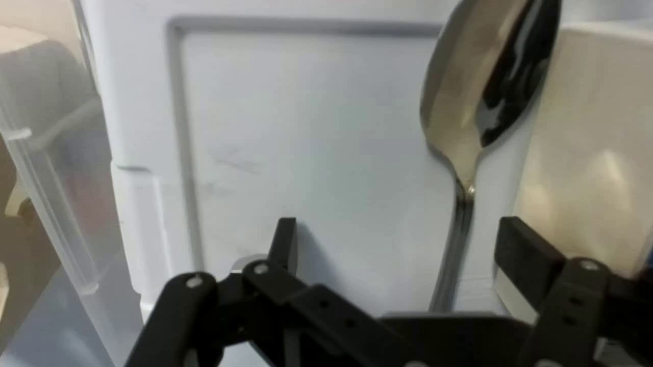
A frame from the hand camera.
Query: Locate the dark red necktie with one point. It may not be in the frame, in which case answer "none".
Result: none
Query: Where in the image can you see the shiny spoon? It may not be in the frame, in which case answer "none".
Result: [454, 114]
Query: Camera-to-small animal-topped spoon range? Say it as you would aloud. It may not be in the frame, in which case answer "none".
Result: none
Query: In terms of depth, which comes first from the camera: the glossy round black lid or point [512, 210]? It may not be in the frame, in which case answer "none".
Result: none
